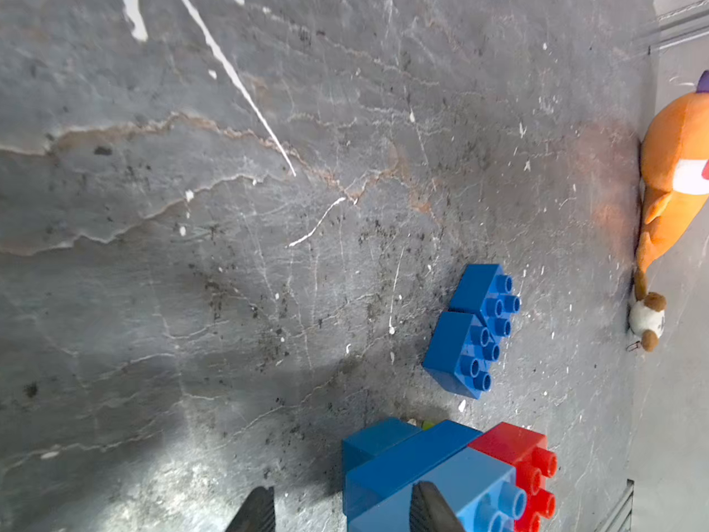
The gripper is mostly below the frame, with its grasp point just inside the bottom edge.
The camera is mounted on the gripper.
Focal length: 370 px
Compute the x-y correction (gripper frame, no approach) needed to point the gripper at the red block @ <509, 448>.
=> right: 6.5 cm / down: 2.7 cm
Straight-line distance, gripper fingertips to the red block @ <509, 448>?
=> approx. 8.3 cm
